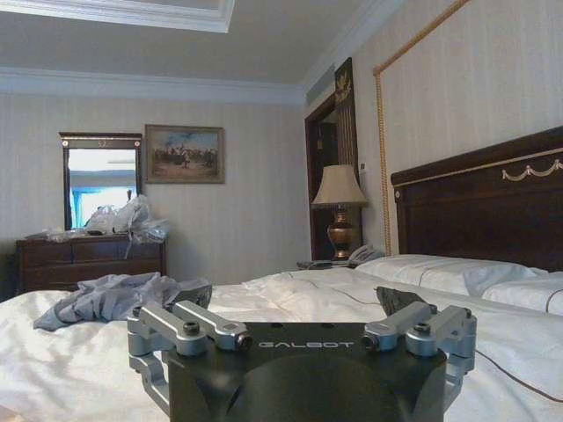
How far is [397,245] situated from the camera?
7.660ft

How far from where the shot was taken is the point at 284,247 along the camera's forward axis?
387.1 cm

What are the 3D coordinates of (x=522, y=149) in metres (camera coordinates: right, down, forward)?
(0.997, -0.263, 1.391)

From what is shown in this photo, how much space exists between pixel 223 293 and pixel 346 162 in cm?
184.8

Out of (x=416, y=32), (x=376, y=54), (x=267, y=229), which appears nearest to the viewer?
(x=416, y=32)

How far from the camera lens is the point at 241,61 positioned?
3.357 metres

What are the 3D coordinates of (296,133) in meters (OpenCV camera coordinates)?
(0.223, -0.930, 3.991)

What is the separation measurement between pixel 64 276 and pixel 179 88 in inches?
85.24

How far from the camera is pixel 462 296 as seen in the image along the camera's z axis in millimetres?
891

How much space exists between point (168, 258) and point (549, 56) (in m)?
3.290

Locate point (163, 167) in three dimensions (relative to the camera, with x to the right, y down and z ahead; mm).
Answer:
(-1189, -479, 3578)

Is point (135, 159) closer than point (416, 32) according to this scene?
No

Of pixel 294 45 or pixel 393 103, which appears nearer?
pixel 393 103

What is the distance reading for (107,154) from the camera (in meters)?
3.410

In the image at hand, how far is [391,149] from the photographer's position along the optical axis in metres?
2.362

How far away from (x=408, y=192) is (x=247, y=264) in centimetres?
210.6

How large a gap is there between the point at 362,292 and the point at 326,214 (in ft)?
9.085

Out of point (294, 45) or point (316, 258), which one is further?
point (316, 258)

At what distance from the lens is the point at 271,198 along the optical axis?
3870mm

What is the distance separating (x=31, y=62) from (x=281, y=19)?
2.318 meters

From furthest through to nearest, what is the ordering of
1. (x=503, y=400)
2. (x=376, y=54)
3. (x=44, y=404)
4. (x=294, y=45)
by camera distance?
(x=294, y=45) → (x=376, y=54) → (x=44, y=404) → (x=503, y=400)

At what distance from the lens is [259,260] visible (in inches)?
149.22

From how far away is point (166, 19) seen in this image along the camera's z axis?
8.768 ft
